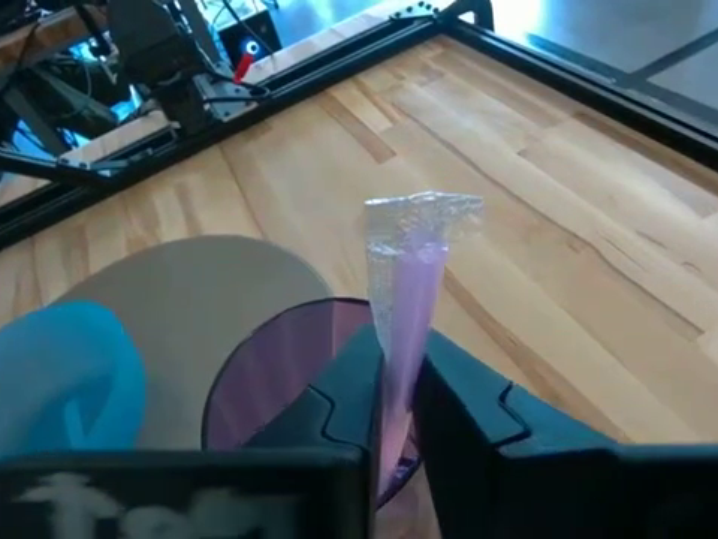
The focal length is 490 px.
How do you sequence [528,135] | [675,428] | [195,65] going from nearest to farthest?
[675,428], [528,135], [195,65]

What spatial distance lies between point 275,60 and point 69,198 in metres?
0.357

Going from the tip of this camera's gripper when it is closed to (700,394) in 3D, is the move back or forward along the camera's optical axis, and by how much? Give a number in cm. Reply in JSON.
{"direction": "forward", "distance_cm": 17.9}

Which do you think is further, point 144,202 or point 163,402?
point 144,202

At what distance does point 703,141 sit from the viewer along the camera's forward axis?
397 mm

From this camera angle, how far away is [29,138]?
1.567 meters

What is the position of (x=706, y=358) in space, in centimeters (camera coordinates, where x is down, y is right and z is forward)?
(5.5, 21.7, 30.1)

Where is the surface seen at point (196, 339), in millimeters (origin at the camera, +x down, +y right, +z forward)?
(60, -141, 421)

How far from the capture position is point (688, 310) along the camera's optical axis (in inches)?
12.75

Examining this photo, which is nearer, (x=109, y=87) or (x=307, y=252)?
(x=307, y=252)

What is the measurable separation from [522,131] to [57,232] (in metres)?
0.559

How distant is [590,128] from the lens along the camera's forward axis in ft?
1.534

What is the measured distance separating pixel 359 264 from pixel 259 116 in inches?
12.56

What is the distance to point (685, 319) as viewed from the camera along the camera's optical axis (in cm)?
32.1

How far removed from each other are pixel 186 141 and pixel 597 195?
0.487 m

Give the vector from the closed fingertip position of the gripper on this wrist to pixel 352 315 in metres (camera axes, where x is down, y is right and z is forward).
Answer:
(0.001, -0.013, 0.091)

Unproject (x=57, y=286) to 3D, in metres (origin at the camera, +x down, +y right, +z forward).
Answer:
(0.019, -0.327, 0.523)

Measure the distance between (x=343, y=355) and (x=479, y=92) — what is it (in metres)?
0.539

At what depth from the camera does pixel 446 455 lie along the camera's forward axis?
0.080 m

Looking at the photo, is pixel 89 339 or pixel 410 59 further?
pixel 410 59

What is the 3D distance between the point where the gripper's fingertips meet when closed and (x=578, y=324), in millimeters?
272

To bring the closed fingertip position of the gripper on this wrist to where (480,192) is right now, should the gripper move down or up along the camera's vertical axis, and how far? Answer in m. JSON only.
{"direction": "up", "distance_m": 0.089}

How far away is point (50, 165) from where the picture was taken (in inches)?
22.38

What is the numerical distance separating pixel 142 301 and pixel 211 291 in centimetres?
7.5

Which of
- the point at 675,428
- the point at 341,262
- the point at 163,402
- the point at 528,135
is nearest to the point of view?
the point at 675,428

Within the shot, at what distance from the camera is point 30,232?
60.8 centimetres

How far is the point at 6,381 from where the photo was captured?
1.280 ft
